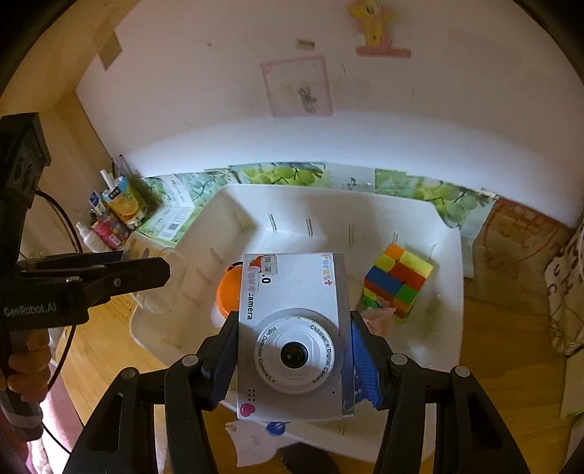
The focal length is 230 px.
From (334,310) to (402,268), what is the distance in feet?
0.445

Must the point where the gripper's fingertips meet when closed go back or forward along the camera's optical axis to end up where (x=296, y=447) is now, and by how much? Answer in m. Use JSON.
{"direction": "forward", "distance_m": 0.028}

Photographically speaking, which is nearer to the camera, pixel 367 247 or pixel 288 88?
pixel 288 88

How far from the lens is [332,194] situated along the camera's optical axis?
0.254m

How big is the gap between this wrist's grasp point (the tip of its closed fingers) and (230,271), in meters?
0.154

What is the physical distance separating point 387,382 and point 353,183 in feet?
0.809

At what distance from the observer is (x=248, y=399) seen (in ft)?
0.288

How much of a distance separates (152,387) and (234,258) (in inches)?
11.17

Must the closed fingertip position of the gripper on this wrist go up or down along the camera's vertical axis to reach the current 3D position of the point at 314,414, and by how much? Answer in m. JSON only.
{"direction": "down", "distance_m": 0.034}

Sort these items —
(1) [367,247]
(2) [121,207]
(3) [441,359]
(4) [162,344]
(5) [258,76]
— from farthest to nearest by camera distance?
1. (2) [121,207]
2. (1) [367,247]
3. (4) [162,344]
4. (5) [258,76]
5. (3) [441,359]

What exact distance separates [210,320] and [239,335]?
0.670 feet

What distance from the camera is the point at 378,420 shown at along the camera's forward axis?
0.169 meters

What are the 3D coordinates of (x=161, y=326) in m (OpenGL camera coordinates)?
(-0.169, -0.086, -0.239)

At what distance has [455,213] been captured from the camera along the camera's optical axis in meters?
0.227

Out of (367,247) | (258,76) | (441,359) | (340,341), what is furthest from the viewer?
(367,247)

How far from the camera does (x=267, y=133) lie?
0.823ft

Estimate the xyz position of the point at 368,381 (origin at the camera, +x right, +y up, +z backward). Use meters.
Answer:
(0.029, -0.049, -0.076)

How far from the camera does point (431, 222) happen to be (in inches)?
8.79

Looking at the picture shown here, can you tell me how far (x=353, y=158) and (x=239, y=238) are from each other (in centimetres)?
21.4

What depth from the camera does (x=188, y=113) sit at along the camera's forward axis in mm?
254

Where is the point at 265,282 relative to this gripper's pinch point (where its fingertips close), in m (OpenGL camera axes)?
(-0.017, 0.024, 0.014)

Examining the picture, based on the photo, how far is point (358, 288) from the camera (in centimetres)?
26.2

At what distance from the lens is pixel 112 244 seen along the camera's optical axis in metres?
0.441

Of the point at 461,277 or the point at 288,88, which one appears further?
the point at 288,88

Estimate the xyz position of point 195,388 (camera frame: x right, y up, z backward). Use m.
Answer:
(-0.035, -0.046, -0.064)

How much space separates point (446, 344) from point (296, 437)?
13.6 centimetres

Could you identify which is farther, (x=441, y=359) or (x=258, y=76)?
(x=258, y=76)
